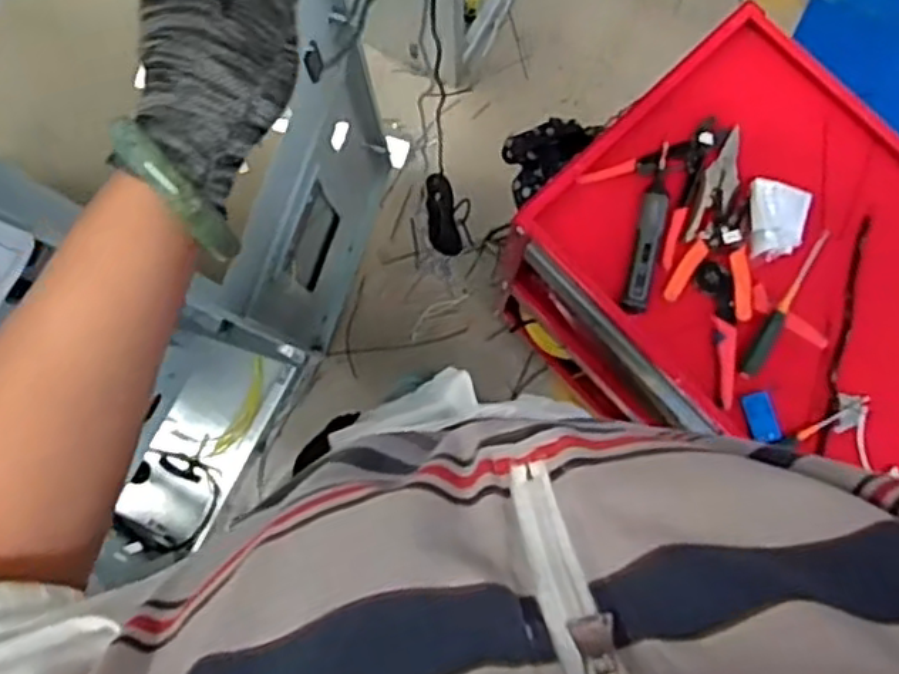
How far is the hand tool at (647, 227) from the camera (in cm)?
101.7
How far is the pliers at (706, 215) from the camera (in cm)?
103.0
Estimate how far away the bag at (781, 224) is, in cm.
101.9
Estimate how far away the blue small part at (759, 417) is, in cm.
98.7
